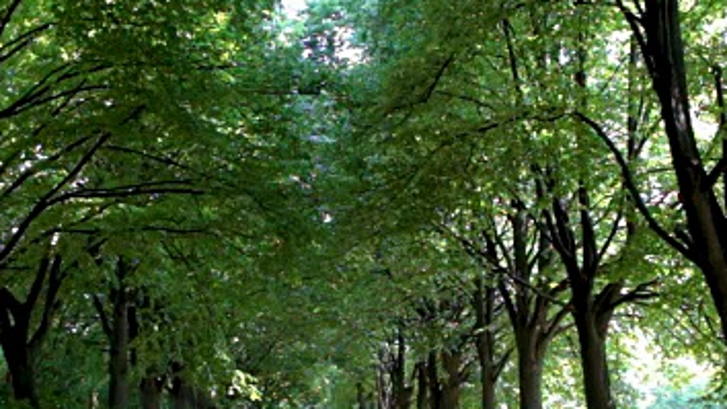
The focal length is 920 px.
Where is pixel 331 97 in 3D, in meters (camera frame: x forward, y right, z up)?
(16.25, -0.57, 1.87)

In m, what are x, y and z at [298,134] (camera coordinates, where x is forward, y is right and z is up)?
(16.16, -1.14, 1.22)

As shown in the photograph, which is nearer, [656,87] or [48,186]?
[656,87]

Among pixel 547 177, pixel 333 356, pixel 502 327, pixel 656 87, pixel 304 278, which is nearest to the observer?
pixel 656 87

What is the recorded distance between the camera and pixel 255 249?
57.1 feet

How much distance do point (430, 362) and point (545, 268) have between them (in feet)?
41.9

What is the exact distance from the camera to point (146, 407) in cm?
3139

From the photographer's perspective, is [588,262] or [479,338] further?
[479,338]

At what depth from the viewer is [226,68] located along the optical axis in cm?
1425

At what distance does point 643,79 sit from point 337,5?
35.3 ft

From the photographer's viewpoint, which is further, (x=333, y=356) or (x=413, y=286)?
(x=333, y=356)

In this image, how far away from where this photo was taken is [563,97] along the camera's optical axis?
14430mm

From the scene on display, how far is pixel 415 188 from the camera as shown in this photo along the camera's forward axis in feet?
49.9

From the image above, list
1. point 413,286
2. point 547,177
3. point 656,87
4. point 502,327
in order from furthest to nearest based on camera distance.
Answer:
1. point 502,327
2. point 413,286
3. point 547,177
4. point 656,87

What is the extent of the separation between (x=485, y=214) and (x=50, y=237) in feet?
31.2

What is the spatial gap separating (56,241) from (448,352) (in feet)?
46.1

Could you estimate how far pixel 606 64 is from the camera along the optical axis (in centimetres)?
1831

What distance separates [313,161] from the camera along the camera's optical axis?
16.7 metres

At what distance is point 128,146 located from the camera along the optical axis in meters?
15.8

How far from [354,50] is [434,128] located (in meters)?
8.81

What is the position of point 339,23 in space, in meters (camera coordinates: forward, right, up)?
(23.60, -0.62, 4.59)

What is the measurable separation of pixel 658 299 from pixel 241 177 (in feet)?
32.0

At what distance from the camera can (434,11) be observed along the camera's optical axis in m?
14.0
